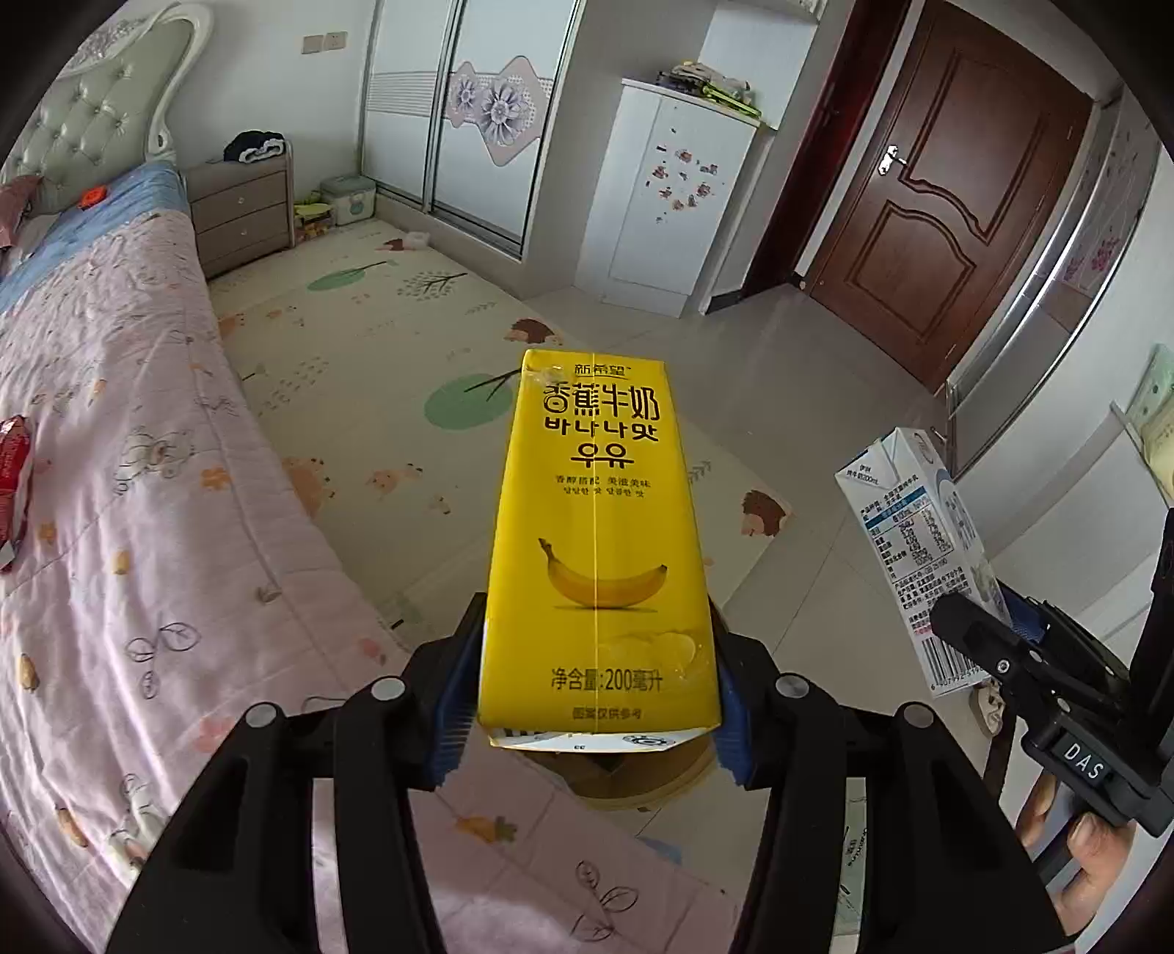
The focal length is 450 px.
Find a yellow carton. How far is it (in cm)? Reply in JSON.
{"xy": [596, 657], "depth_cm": 8.3}
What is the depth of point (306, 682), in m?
0.12
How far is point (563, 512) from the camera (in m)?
0.10
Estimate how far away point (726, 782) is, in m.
0.60
